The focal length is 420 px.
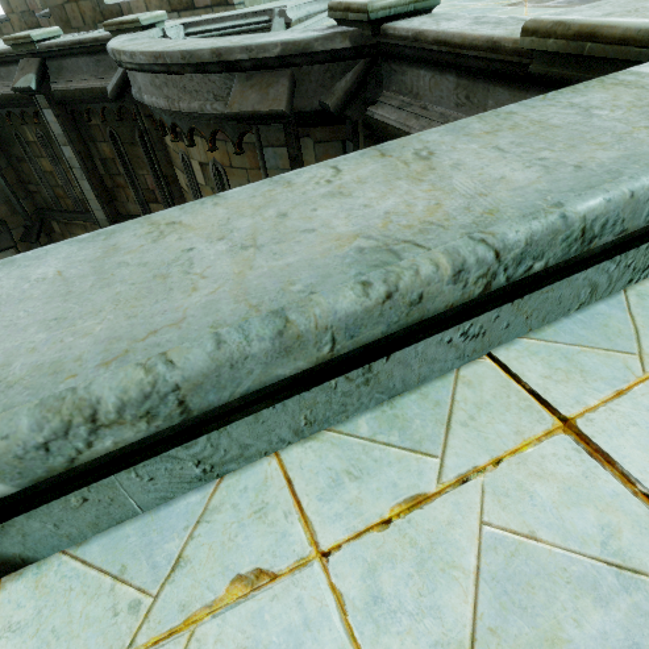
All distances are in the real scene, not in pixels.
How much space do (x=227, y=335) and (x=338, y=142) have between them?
5.65m

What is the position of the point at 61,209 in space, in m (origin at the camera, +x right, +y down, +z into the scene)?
(-8.63, -3.76, 13.40)

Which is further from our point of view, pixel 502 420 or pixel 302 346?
pixel 502 420

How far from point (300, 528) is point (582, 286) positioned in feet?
4.18

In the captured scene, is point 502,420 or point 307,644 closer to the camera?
point 307,644

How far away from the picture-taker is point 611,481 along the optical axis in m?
1.18

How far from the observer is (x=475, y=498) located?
118 cm

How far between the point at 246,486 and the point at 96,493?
1.33 feet

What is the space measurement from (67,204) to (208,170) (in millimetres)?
8689

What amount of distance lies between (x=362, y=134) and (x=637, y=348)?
4.92 metres

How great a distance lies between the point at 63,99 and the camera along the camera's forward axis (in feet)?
33.4

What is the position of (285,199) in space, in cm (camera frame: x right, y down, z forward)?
(-13, -42, 138)

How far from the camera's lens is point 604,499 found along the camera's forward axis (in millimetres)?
1143

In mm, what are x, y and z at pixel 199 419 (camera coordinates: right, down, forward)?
(-318, 239, 1061)

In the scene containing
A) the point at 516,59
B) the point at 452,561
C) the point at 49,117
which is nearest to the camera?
the point at 452,561

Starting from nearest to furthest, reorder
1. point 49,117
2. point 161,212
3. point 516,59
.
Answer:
1. point 161,212
2. point 516,59
3. point 49,117

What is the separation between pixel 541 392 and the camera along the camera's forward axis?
1379 millimetres

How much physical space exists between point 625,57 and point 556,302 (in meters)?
1.95

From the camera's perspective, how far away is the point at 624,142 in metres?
1.38

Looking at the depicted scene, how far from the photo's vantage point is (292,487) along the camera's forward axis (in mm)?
1248

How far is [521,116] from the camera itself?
5.51 ft

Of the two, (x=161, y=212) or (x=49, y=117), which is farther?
(x=49, y=117)

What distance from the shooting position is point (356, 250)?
43.3 inches
